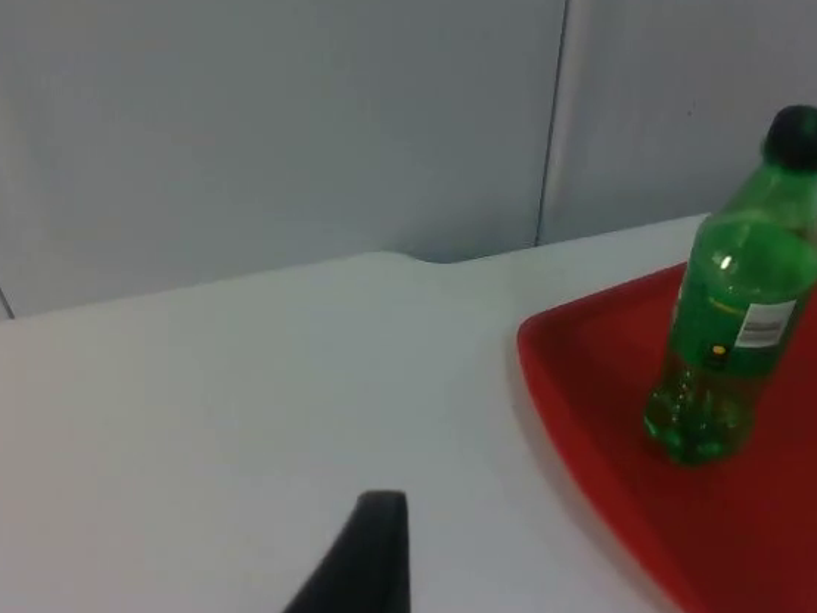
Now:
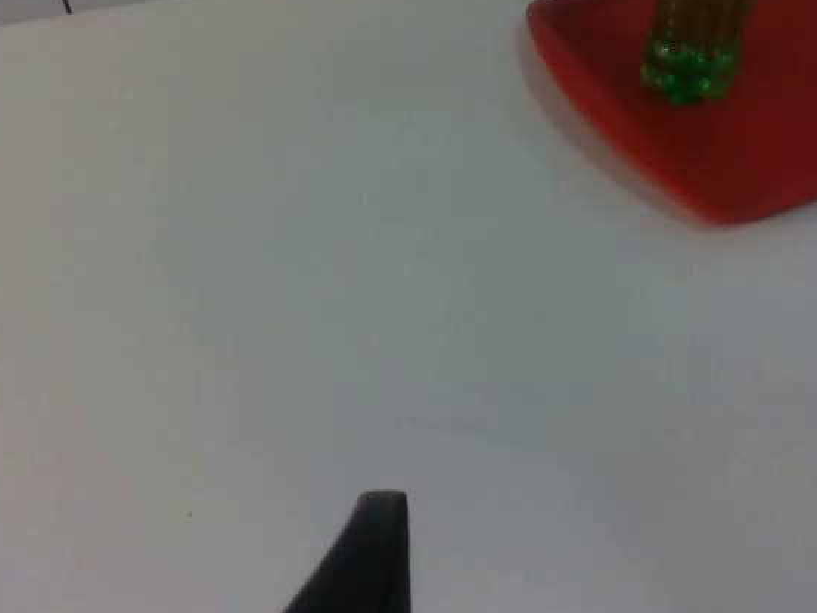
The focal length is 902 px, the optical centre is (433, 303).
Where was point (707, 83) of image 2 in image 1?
[716, 448]
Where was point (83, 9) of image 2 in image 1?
[28, 312]
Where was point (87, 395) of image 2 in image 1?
out of view
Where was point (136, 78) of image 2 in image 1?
[83, 414]
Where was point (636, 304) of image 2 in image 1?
out of view
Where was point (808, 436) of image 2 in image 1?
out of view
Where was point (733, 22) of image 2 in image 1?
[749, 404]
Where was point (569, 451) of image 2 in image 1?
out of view
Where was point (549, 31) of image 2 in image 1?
[543, 371]
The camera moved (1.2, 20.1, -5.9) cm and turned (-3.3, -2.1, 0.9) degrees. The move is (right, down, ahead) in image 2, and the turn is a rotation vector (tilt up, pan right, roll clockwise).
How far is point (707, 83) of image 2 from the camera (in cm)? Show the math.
In image 1: (716, 448)
Lens distortion: small
Corrected for the turn = (716, 448) rotated by (3.3, 2.1, -0.9) degrees = (752, 392)
Disparity in y = 392 - 83 = 309 px
Pixels from centre = 392 - 303 = 89 px
Depth = (focal length * move down - pixels from centre * move ahead) / disparity = (902 * 20.1 - 89 * (-5.9)) / 309 = (18130.2 - (-525.1)) / 309 = 18655.3 / 309 = 60.4 cm
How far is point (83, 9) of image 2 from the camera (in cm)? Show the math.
In image 1: (28, 312)
Lens distortion: small
Corrected for the turn = (28, 312) rotated by (3.3, 2.1, -0.9) degrees = (67, 266)
Disparity in y = 266 - 9 = 257 px
Pixels from centre = 266 - 303 = -37 px
Depth = (focal length * move down - pixels from centre * move ahead) / disparity = (902 * 20.1 - (-37) * (-5.9)) / 257 = (18130.2 - 218.3) / 257 = 17911.9 / 257 = 69.7 cm
